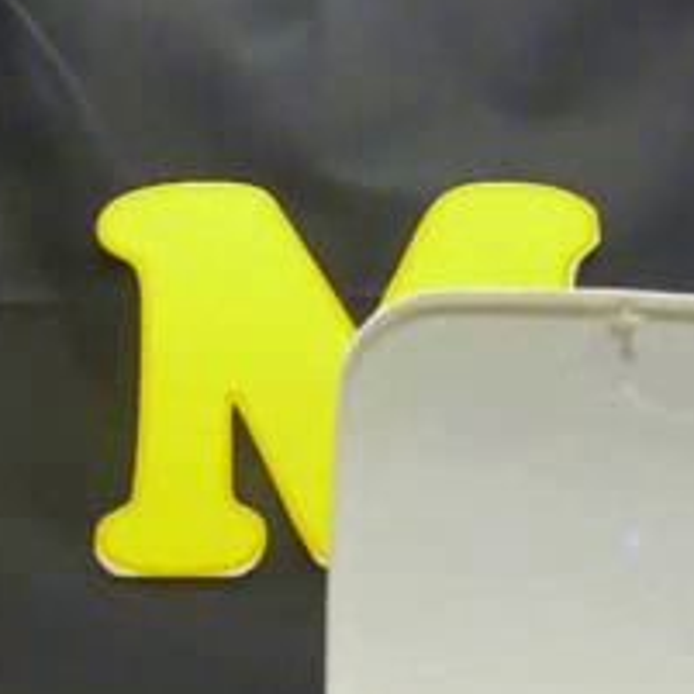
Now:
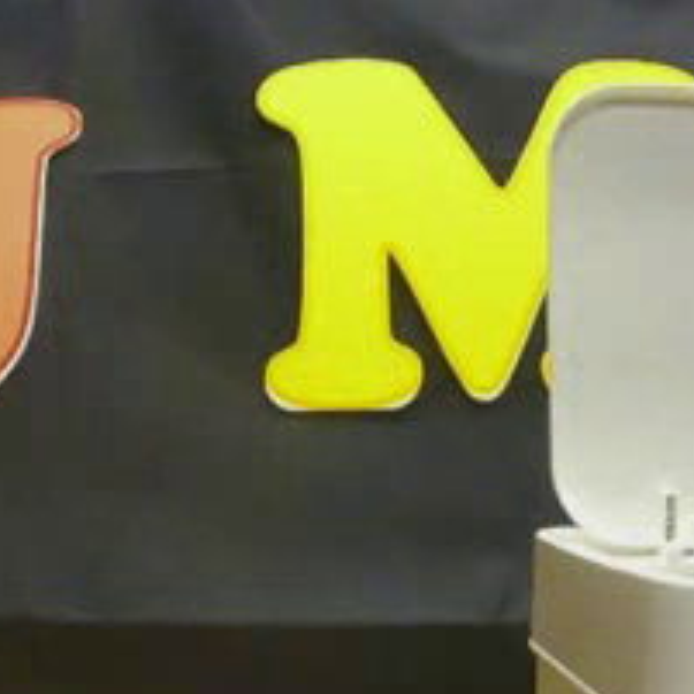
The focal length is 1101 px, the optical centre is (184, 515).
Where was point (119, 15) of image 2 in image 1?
out of view
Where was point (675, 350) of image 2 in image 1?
[497, 602]
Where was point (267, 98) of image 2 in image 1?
[109, 225]
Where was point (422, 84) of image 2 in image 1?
[279, 210]
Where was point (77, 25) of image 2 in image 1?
out of view
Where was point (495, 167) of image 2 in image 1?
[350, 306]
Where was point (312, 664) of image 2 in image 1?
out of view
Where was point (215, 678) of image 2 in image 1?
out of view
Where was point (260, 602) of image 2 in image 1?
out of view
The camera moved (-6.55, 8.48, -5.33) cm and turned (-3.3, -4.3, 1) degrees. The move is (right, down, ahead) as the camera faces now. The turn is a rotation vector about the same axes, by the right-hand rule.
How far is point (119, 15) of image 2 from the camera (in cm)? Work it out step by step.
In image 1: out of view, so can't triangulate
Depth by eye ≈ 82.2 cm
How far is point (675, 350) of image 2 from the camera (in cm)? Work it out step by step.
In image 1: (497, 602)
Lens distortion: too large to triangulate
Depth by eye ≈ 39.3 cm
